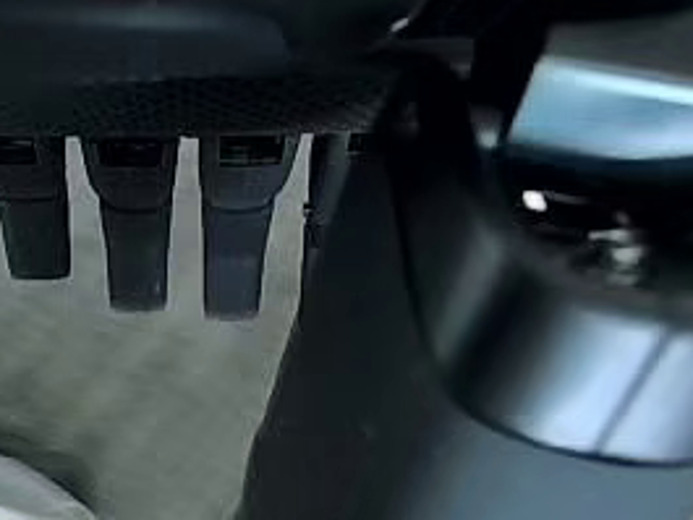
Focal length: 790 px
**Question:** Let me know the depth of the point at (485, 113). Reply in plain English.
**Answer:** The estimated depth of the point at (485, 113) from the camera is 6 centimetres.

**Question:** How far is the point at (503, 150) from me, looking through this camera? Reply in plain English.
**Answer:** The depth of the point at (503, 150) is 6 centimetres.

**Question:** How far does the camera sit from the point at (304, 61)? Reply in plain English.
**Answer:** Judging by eye, the point at (304, 61) is 7 centimetres from the camera.

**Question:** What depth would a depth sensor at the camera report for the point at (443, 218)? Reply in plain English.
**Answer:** The point at (443, 218) lies at roughly 6 centimetres from the camera.

